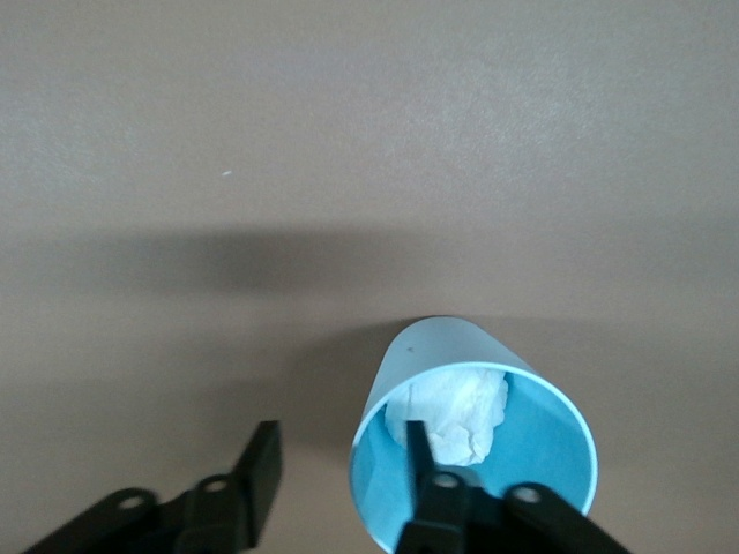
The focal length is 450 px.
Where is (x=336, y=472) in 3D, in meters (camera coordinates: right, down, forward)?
(-0.018, 0.100, 0.229)

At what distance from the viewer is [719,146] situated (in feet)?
0.615

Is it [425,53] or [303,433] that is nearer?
[425,53]

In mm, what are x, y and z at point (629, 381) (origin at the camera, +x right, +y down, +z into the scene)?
(123, 49, 212)

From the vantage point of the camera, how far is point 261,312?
0.691ft

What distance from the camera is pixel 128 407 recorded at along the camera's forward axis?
0.225 metres

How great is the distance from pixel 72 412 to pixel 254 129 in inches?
6.74

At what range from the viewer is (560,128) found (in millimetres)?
188

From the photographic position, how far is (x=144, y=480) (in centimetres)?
23.4

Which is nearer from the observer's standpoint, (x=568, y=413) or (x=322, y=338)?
(x=568, y=413)

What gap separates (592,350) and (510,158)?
0.321ft

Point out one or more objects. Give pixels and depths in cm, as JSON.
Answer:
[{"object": "crumpled white wad", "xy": [462, 413], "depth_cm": 18.3}, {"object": "cup", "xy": [538, 444], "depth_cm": 16.2}]

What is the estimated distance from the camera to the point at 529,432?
0.169 metres

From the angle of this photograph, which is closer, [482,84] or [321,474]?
[482,84]

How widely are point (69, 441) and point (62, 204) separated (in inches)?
4.83

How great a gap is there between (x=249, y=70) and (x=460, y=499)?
17.8 cm

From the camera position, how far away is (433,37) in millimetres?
182

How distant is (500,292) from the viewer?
0.205 meters
